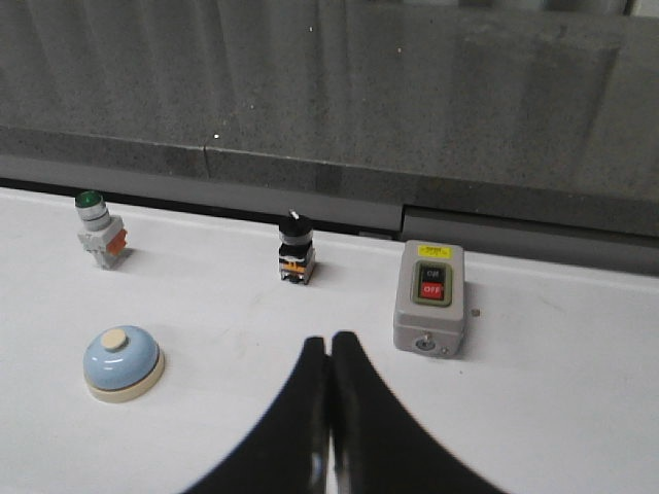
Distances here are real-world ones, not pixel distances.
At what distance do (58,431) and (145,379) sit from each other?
72 millimetres

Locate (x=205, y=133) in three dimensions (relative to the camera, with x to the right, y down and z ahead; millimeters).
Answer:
(-137, -116, 578)

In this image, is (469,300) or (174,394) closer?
(174,394)

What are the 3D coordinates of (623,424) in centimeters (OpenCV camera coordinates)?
(23.2, 14.8, 40.0)

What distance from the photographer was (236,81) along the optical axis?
693 millimetres

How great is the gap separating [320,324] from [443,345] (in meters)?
0.115

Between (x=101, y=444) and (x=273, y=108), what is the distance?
0.411 meters

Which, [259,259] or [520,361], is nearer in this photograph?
[520,361]

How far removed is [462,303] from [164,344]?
26.9cm

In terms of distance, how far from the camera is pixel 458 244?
1.872ft

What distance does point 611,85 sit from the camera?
0.687 meters

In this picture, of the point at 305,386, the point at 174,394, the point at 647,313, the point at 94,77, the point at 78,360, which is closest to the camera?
the point at 305,386

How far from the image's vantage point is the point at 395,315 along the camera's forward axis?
1.424ft

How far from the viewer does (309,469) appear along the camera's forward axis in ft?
0.212

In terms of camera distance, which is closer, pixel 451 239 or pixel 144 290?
pixel 144 290

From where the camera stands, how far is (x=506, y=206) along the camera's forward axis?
51.0 centimetres

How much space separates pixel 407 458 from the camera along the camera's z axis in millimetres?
67

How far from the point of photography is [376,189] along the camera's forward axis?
534 mm

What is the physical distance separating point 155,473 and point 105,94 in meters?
0.482

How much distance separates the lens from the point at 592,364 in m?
0.444

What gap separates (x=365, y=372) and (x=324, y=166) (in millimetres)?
449

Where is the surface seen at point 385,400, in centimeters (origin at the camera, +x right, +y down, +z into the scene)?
(1.0, 2.7, 8.3)

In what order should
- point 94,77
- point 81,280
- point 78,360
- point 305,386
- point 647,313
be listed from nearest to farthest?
point 305,386 < point 78,360 < point 647,313 < point 81,280 < point 94,77
